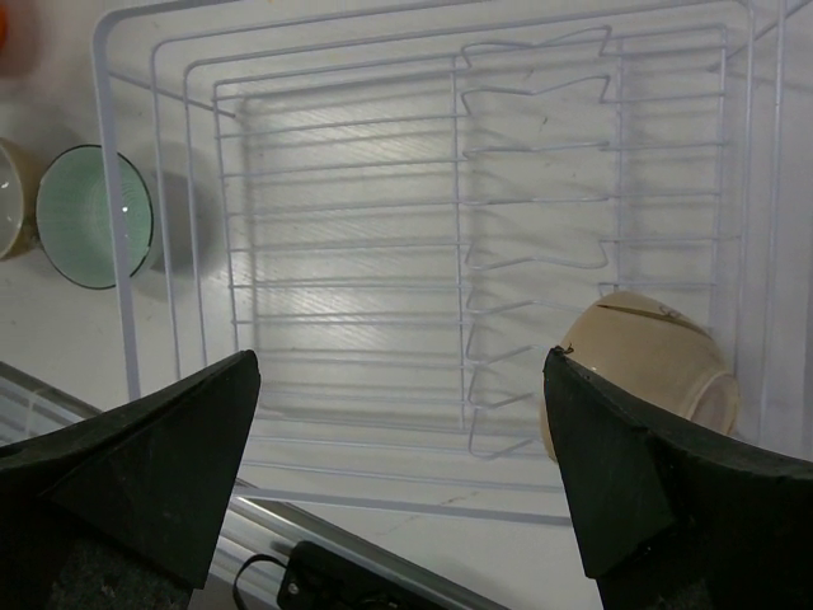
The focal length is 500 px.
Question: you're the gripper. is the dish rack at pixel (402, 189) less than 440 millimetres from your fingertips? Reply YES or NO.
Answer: YES

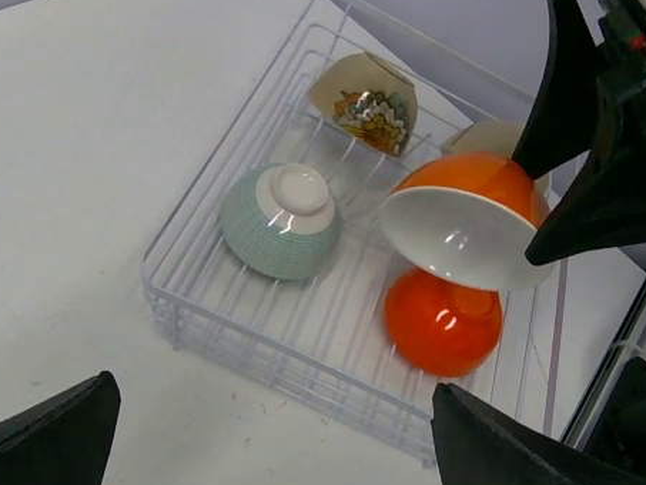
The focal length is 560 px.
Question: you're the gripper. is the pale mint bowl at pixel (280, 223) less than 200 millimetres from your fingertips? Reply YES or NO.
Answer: NO

